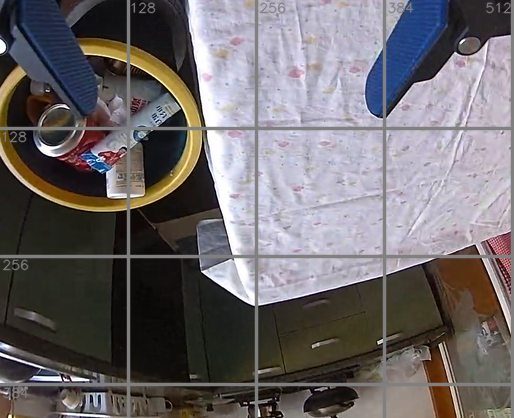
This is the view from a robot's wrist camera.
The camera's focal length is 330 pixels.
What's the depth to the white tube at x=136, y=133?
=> About 318 millimetres
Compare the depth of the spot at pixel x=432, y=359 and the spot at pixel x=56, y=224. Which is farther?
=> The spot at pixel x=432, y=359
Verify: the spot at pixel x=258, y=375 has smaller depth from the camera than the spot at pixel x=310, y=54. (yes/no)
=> No
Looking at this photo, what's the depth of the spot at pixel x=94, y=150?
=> About 314 millimetres
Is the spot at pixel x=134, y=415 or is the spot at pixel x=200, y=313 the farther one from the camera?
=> The spot at pixel x=200, y=313
